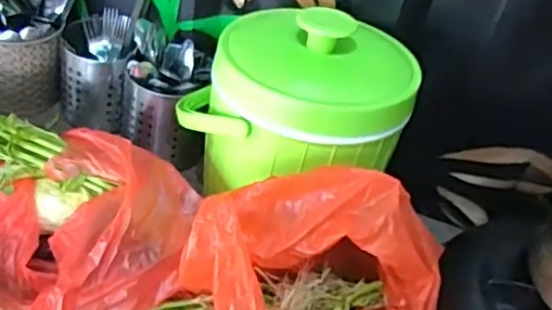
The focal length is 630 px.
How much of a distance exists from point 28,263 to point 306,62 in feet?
1.226

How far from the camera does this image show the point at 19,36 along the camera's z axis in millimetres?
820

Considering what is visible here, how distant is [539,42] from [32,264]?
61.6cm

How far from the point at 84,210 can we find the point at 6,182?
109mm

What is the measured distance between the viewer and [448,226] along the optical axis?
0.949 meters

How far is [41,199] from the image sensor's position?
0.693 metres

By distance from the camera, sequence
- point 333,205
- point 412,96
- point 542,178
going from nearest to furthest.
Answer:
1. point 333,205
2. point 412,96
3. point 542,178

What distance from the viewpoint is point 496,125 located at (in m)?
0.855

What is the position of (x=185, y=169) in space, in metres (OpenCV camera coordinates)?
(-0.131, 0.021, 0.887)

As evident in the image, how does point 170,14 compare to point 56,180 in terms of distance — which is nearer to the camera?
point 56,180

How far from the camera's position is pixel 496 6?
76.9cm

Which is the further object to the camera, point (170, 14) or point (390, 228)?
point (170, 14)

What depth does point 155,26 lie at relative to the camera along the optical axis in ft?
2.802

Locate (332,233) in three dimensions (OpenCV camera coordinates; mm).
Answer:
(51, 77, 633)

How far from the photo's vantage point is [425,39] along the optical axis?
0.811 m

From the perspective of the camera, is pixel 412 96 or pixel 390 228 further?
pixel 412 96

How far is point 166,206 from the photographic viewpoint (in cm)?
67.2

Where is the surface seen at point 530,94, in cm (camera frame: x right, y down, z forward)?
(29.0, -6.9, 81.8)

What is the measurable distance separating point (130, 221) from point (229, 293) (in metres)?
0.125

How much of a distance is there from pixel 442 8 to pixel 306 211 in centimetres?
31.6

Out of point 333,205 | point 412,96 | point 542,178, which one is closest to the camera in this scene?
point 333,205

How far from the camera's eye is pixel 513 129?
0.855 meters

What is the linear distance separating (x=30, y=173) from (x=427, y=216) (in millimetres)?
567
